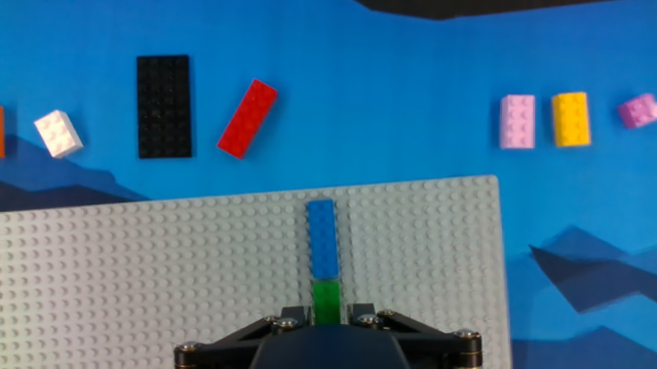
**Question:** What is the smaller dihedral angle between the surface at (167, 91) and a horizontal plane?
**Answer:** 0 deg

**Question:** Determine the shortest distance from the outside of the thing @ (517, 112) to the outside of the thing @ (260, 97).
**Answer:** 14 cm

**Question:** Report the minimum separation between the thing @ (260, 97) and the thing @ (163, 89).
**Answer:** 2 cm

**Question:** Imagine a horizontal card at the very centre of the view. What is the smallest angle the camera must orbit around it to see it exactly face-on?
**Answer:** 2 deg

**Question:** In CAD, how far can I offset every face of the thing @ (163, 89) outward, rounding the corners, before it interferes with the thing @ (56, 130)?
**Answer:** 4 cm

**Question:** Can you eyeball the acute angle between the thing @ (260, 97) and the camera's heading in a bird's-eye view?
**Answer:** 34 deg

